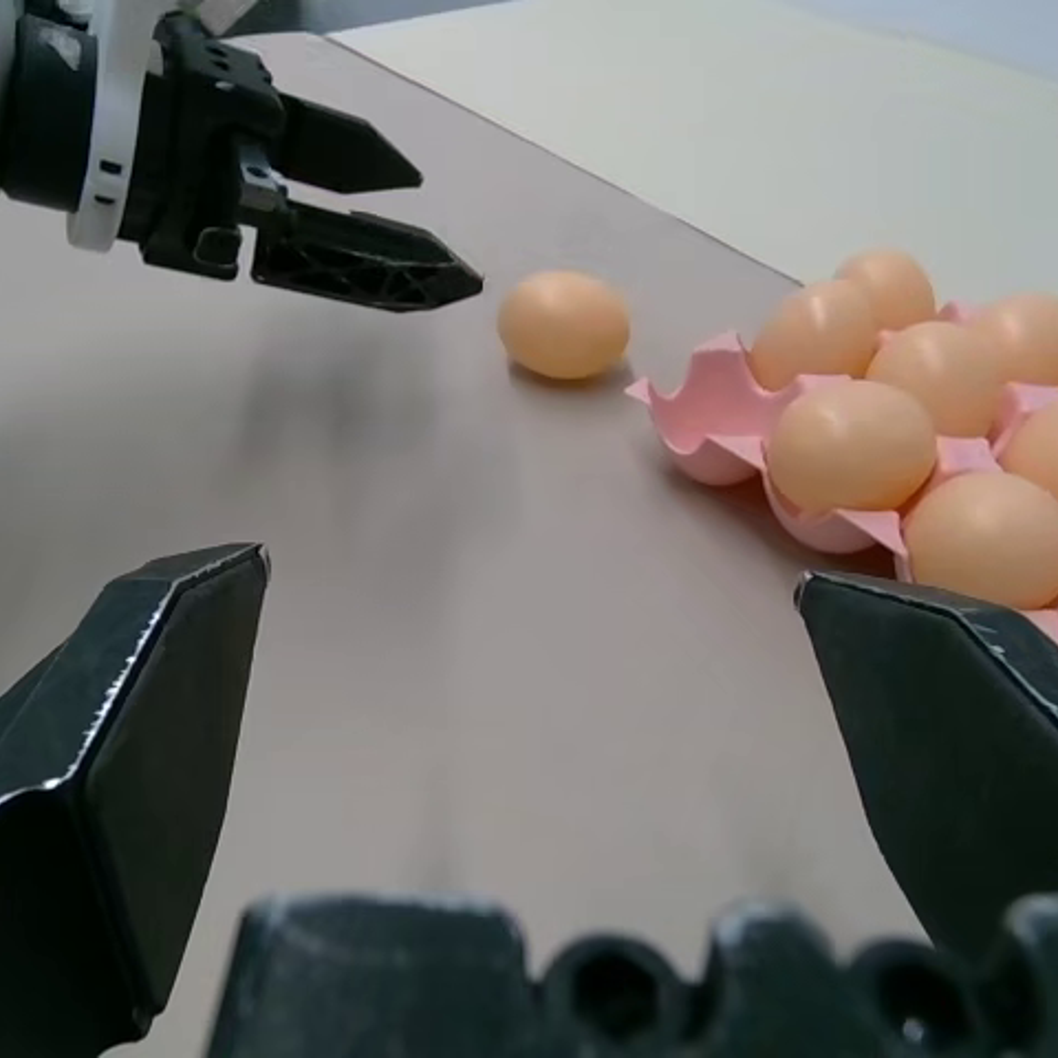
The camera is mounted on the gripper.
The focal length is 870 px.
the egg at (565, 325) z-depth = 316 millimeters
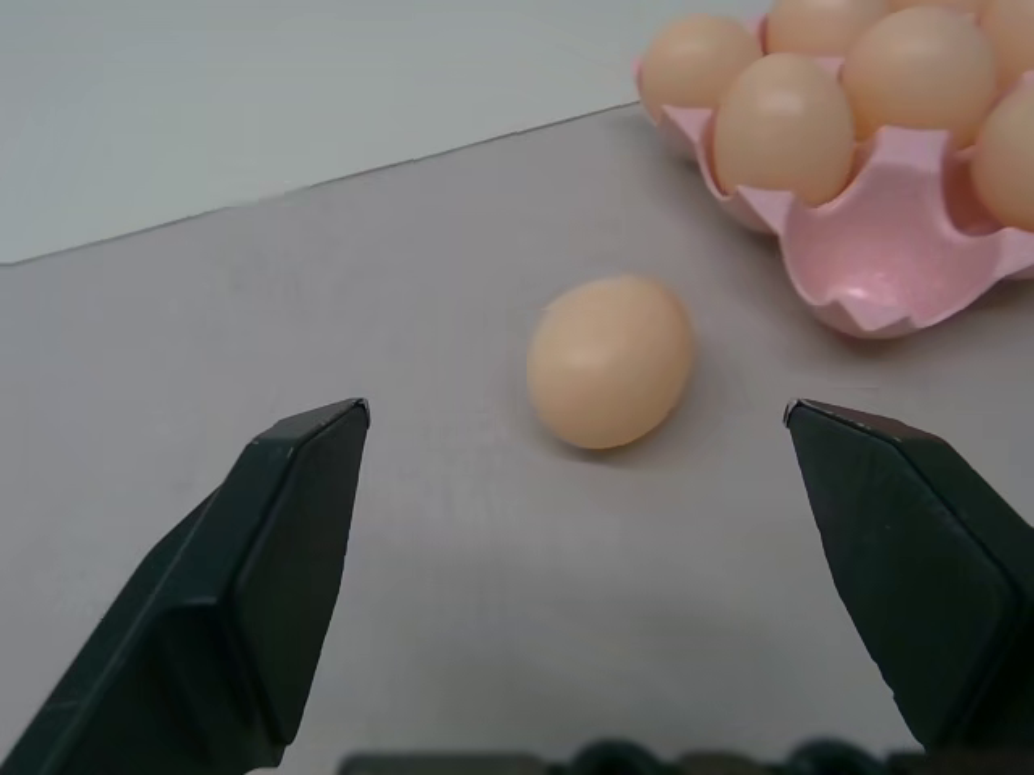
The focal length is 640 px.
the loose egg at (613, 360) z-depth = 147 millimeters
